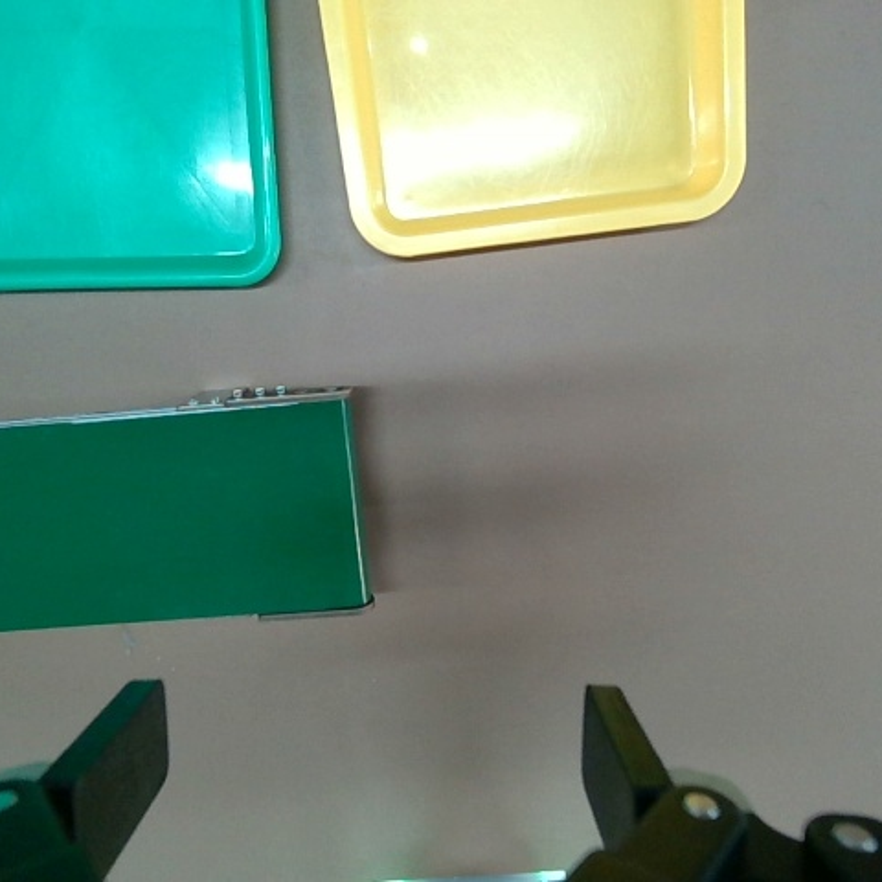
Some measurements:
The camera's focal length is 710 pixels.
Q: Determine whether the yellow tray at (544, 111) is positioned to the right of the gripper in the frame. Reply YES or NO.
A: YES
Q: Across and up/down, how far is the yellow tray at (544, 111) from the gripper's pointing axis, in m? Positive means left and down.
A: (-0.093, -0.248)
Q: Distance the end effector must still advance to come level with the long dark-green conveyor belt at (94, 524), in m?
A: 0.325
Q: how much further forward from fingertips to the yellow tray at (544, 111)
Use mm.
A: 350
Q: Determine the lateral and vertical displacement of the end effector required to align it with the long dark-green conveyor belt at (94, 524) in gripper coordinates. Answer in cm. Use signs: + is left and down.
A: (21.7, 3.3)
